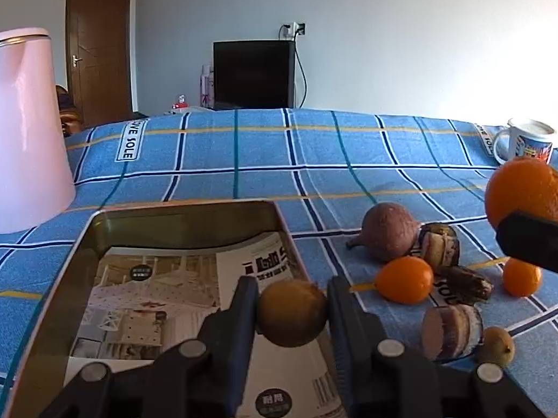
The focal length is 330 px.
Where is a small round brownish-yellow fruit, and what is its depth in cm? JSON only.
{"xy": [293, 309], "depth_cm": 10.5}
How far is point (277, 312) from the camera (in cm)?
10.5
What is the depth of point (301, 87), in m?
1.80
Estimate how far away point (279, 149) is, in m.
0.46
